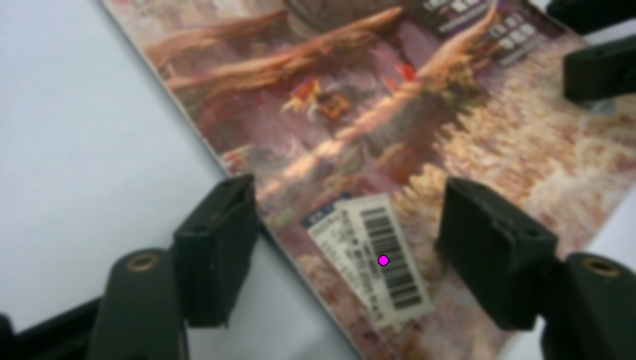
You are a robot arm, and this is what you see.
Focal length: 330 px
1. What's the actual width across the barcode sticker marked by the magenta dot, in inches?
0.7 inches.
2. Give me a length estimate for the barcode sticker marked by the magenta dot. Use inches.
1.5 inches.
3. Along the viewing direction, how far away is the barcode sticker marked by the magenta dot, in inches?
4.0 inches.
